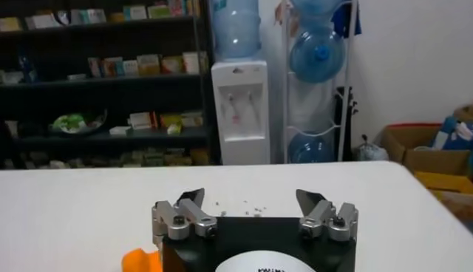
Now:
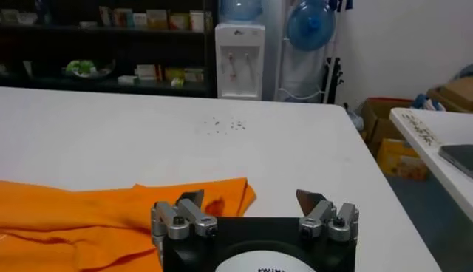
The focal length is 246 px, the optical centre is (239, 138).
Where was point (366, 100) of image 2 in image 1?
[384, 128]
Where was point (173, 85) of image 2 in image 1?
[169, 133]
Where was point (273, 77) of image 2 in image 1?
[279, 114]
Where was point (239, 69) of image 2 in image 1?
[241, 109]
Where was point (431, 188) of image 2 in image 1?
out of view
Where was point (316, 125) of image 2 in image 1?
[378, 203]
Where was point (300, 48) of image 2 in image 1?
[307, 81]
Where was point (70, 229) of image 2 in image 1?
out of view
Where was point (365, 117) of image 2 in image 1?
[388, 149]
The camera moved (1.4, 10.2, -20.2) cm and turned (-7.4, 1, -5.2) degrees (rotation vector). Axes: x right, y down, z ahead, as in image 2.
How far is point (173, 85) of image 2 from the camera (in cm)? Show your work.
Same point in image 1: (169, 133)
Lens distortion: small
Without the rotation = (169, 133) rotated by (7.4, -1, 5.2) degrees = (166, 94)
Shift in y = 94 - 85 = 9 px, too small to triangulate
Estimated depth ≈ 174.3 cm
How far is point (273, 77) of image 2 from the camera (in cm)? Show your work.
Same point in image 1: (279, 114)
Lens distortion: small
Without the rotation = (279, 114) rotated by (7.4, -1, 5.2) degrees = (279, 85)
Shift in y = 85 - 77 = 8 px, too small to triangulate
Estimated depth ≈ 189.6 cm
